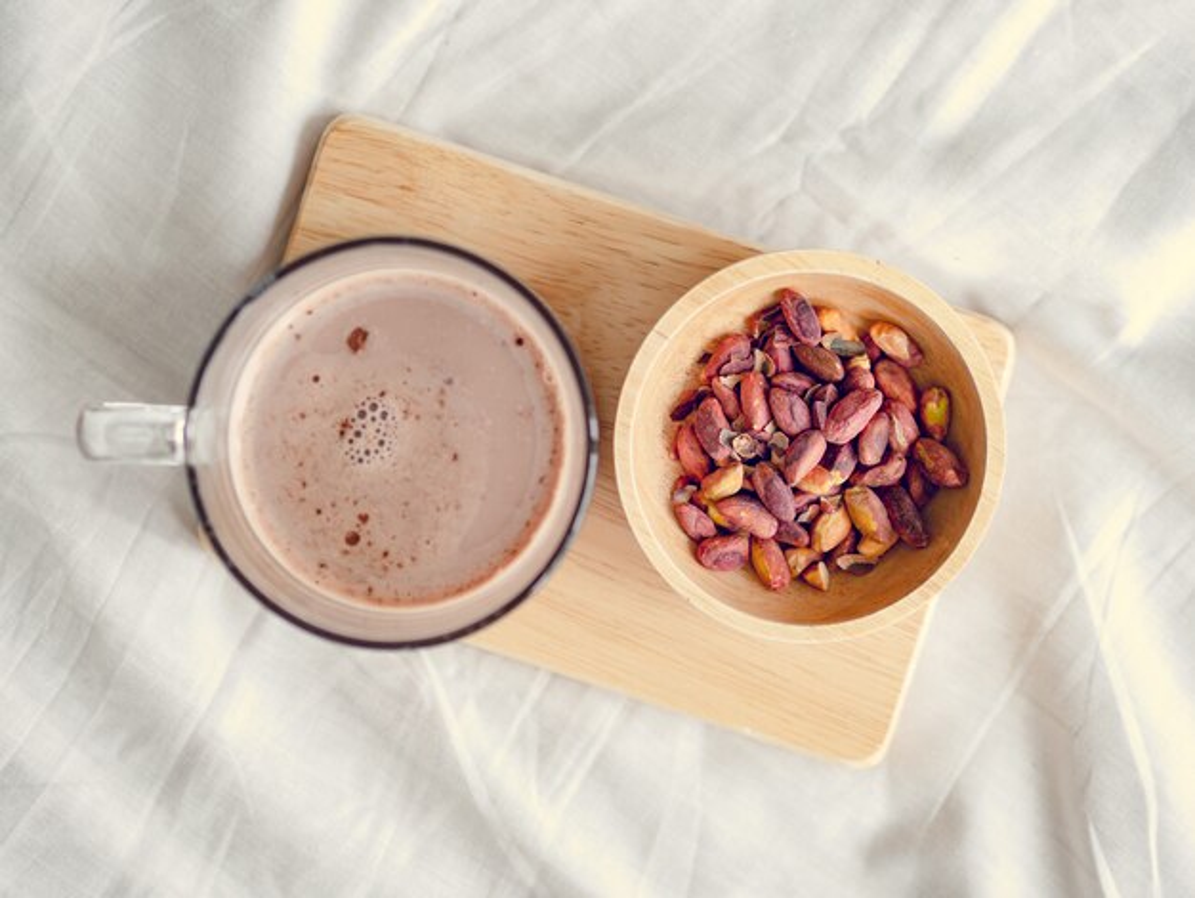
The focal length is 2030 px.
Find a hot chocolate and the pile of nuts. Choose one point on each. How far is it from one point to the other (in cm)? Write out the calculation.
Hot chocolate: at (398, 436), depth ≈ 47.2 cm
Pile of nuts: at (810, 446), depth ≈ 47.8 cm
Difference across the image ≈ 9.7 cm
Depth difference = 47.8 − 47.2 = 0.6 cm
Straight-line distance = √(difference across the image² + depth difference²) = √(9.7² + 0.6²) = 9.7 cm
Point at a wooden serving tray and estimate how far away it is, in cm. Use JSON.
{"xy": [607, 329], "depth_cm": 48.5}
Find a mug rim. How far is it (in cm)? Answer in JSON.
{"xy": [550, 327], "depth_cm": 46.2}
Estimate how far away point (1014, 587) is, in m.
0.518
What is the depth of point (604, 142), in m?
0.514
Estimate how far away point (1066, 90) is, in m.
0.513
